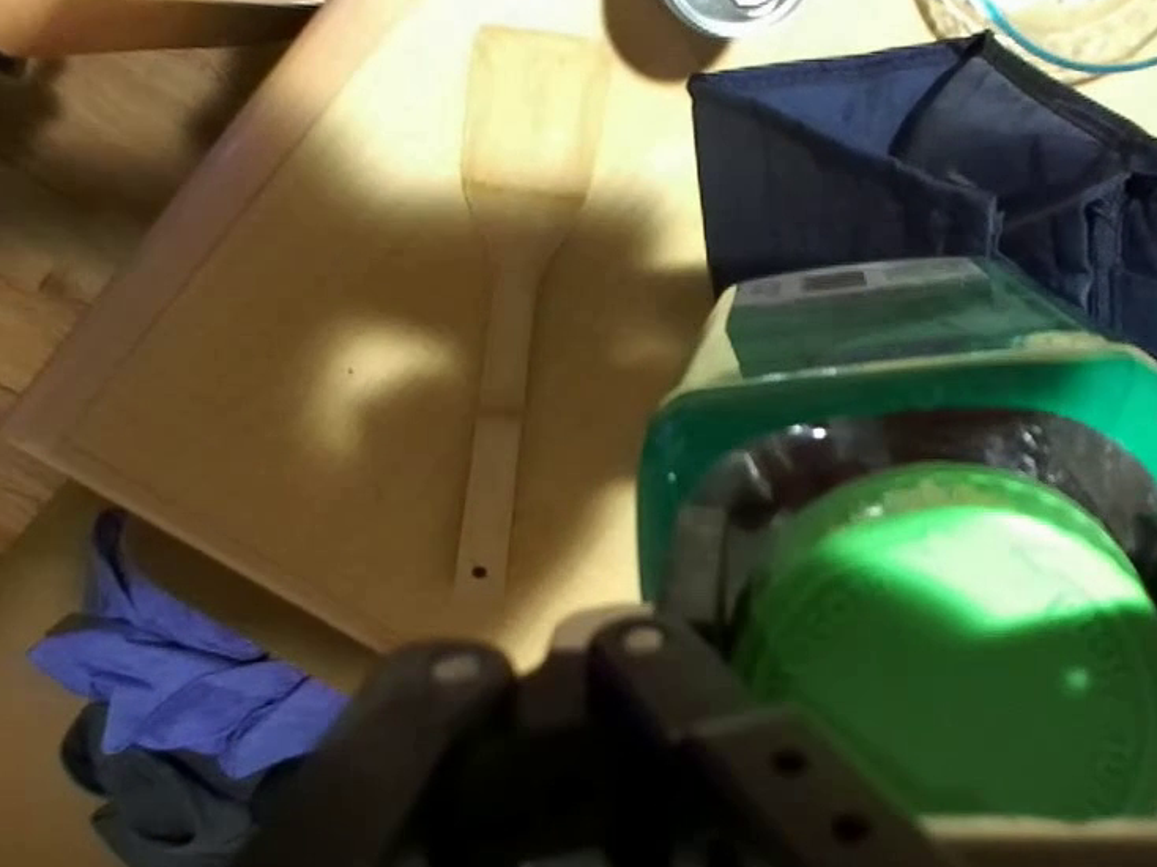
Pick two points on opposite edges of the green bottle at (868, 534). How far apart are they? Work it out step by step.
Real span ≈ 6.9 cm
Opposite edges: (639, 527), (1122, 542)
Span in the image = √((1122 − 639)² + (542 − 527)²) = 483 px
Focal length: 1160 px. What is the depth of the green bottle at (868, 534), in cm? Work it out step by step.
Depth = focal length × real span / span in the image = 1160 × 6.9 / 483 = 16.6 cm
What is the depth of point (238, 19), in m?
0.57
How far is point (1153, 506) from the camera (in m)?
0.16
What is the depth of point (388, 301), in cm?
56.1
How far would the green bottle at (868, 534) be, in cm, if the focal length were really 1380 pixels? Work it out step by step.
Depth = focal length × real span / span in the image = 1380 × 6.9 / 483 = 19.7 cm
